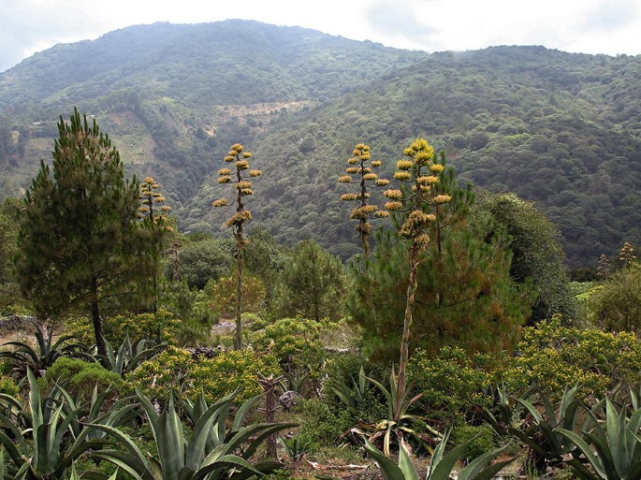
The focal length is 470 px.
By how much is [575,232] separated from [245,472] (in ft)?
210

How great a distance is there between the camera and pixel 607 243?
57062mm

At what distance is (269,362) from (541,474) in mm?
4924

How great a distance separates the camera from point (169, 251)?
23.4 meters

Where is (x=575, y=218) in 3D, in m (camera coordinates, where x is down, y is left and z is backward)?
(-2.75, -32.64, -60.53)

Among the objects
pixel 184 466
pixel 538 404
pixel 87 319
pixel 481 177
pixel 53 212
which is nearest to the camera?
pixel 184 466

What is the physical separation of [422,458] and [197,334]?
846 cm

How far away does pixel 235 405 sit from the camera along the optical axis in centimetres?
790

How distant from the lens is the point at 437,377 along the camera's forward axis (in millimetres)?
7438

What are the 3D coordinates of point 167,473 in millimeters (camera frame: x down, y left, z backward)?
(2033, 1325, -4117)

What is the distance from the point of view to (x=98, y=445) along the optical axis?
552 centimetres

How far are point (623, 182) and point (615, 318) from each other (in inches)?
2436

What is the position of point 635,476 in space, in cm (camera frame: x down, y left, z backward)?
(209, -278, -418)

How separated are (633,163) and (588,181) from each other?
30.4 feet

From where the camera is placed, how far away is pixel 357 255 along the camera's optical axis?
32.7ft

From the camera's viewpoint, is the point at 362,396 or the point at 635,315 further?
the point at 635,315

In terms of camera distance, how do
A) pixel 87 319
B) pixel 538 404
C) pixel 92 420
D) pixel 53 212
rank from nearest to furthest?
pixel 92 420, pixel 538 404, pixel 53 212, pixel 87 319

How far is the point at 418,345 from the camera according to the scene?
28.6ft

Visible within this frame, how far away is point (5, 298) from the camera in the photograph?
1733cm

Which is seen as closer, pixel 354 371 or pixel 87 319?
pixel 354 371

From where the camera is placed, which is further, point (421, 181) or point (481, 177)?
point (481, 177)

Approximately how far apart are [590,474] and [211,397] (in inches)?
192

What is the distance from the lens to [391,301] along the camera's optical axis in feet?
29.1
